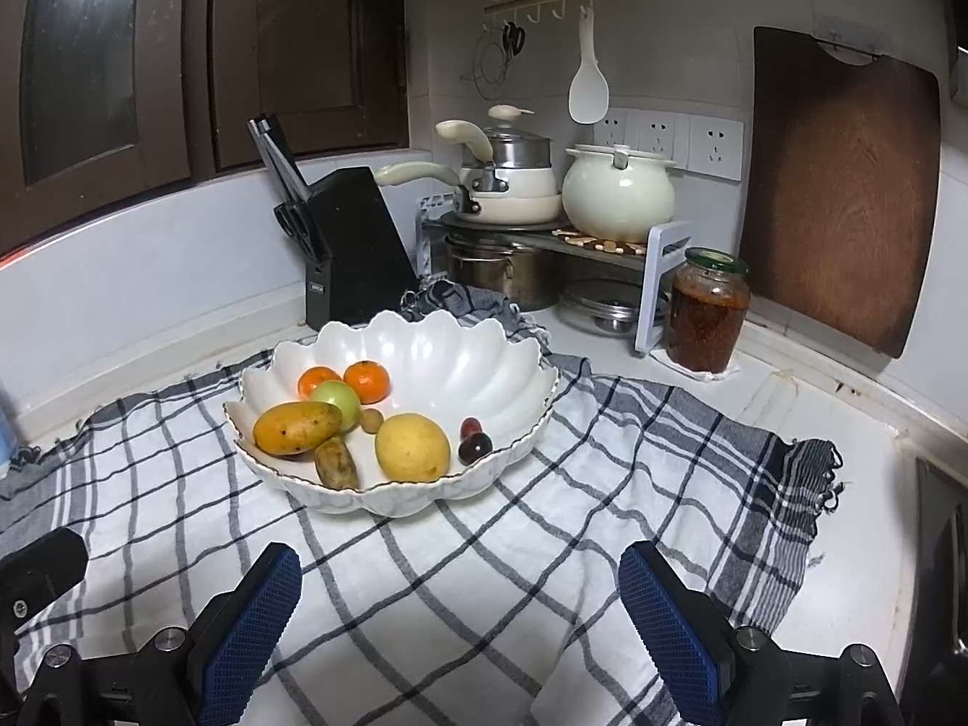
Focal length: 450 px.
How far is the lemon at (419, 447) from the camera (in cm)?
33.6
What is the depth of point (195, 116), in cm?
45.9
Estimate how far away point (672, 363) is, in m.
0.518
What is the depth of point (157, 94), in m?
0.374
